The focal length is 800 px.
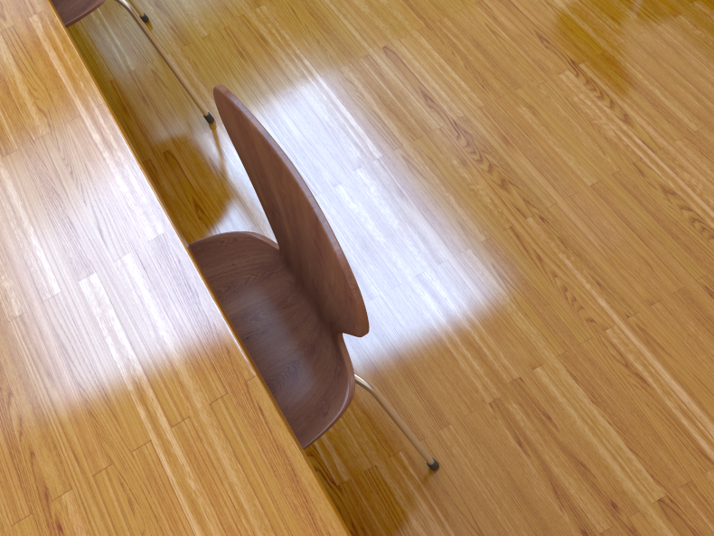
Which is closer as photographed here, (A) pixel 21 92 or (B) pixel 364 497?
(A) pixel 21 92

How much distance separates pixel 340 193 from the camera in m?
1.75

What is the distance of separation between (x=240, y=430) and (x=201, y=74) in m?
1.30

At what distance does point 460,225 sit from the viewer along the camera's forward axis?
1.66 m

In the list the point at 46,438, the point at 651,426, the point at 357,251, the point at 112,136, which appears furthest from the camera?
the point at 357,251

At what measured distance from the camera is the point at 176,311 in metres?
0.98

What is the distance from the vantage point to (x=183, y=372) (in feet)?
3.07

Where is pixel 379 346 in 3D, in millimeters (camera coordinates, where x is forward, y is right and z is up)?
(1566, 44, -153)

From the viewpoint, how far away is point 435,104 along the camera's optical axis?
1.82 meters

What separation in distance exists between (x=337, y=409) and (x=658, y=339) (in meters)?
0.70

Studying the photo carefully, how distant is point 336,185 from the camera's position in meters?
1.76

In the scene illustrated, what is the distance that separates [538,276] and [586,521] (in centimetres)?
47

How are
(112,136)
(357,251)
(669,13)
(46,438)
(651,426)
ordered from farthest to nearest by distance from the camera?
(669,13) → (357,251) → (651,426) → (112,136) → (46,438)

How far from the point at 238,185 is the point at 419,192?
0.41 metres

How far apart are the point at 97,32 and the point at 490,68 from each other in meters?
1.03

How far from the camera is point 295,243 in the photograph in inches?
43.1

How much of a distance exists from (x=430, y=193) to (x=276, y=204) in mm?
683

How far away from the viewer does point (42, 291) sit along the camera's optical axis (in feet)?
3.36

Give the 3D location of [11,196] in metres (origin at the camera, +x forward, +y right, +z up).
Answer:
(1.10, -0.47, 0.10)

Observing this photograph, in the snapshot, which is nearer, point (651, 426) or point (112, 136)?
point (112, 136)

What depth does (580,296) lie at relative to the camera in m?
1.54

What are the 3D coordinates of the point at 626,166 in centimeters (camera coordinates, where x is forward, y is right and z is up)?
(166, 57, 21)

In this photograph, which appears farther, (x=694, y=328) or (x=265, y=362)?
(x=694, y=328)
